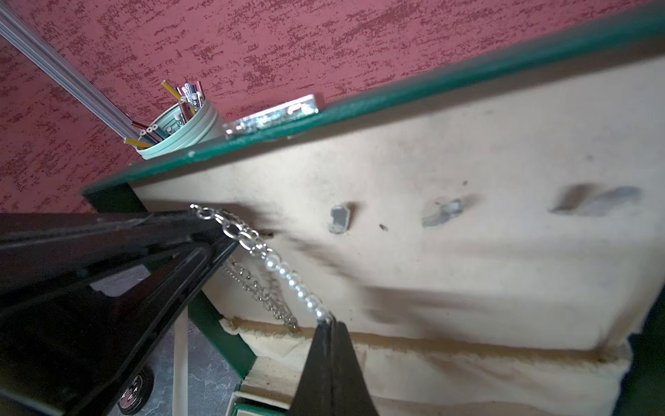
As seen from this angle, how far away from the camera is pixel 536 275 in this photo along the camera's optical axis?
92 mm

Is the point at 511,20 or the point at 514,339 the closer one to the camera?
the point at 514,339

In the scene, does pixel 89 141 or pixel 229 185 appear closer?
pixel 229 185

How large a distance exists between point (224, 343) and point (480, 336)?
0.16m

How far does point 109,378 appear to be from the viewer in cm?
8.0

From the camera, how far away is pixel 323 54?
1.252 ft

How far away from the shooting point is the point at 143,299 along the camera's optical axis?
0.306 feet

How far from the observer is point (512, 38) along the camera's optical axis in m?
0.32

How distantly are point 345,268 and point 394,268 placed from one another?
0.02 metres

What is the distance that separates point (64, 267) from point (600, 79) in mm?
150

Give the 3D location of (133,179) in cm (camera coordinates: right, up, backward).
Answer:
(-9.0, 1.0, -10.7)

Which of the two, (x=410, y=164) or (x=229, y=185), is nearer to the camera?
(x=410, y=164)

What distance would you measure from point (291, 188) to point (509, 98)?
3.05 inches

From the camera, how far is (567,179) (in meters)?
0.07

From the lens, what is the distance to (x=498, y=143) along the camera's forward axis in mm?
72

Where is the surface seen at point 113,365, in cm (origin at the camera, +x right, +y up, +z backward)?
(-7.6, -5.4, -8.3)

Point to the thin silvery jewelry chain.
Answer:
(251, 241)

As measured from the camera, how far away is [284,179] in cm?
9.7
